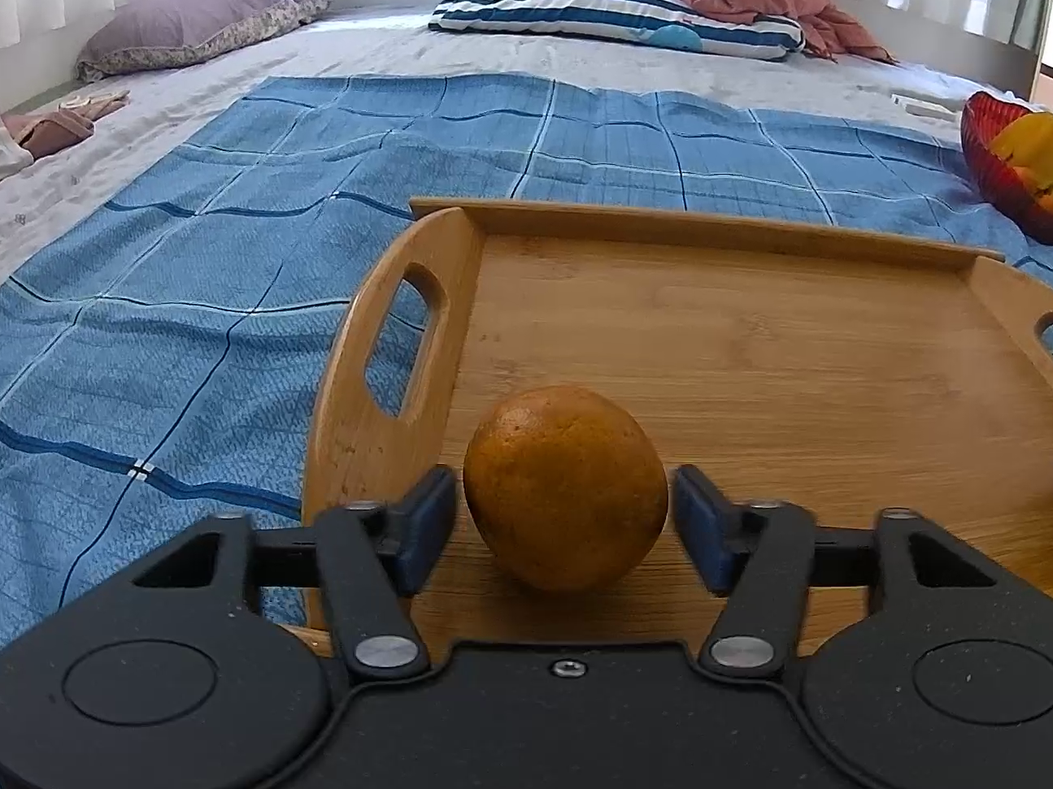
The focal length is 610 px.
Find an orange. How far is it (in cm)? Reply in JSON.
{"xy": [563, 483], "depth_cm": 12.3}
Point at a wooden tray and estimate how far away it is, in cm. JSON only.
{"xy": [839, 372], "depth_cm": 24.4}
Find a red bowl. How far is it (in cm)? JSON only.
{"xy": [984, 115], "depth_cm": 50.0}
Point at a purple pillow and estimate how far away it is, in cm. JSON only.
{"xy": [184, 24], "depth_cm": 89.3}
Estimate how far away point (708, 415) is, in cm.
21.9
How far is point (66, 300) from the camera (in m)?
0.260
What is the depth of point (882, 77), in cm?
103.2
